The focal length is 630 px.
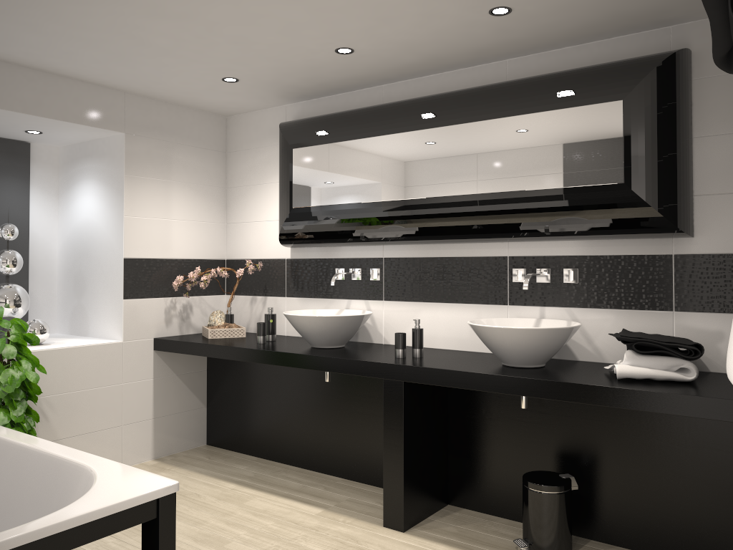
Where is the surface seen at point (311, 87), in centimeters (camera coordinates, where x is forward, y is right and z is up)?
(420, -36, 110)

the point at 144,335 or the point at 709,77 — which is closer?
the point at 709,77

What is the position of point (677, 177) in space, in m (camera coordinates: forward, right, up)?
(2.94, 1.44, 0.36)

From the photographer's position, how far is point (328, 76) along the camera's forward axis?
396 cm

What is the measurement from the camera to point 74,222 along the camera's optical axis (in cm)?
463

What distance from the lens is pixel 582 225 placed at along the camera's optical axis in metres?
3.17

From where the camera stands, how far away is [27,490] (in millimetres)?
2322

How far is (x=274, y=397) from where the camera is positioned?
14.4 feet

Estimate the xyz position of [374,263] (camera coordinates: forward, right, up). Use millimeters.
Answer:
(4147, 49, -59)

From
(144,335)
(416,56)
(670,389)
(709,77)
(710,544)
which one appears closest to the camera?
(670,389)

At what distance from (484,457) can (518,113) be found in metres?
1.86

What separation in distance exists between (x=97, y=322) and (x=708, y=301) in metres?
3.78

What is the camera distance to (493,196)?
3.38 metres

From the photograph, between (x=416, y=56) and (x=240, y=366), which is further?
(x=240, y=366)

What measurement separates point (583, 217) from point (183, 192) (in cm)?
287

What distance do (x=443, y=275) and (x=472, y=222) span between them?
481mm

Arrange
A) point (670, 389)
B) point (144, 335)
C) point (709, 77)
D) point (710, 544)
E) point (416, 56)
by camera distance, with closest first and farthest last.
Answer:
point (670, 389), point (710, 544), point (709, 77), point (416, 56), point (144, 335)

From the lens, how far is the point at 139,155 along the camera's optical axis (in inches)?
172

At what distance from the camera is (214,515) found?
344cm

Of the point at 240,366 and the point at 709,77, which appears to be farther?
the point at 240,366

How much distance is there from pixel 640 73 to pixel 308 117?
2.29 metres

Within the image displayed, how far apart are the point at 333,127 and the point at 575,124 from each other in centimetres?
156

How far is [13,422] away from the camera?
3449 mm
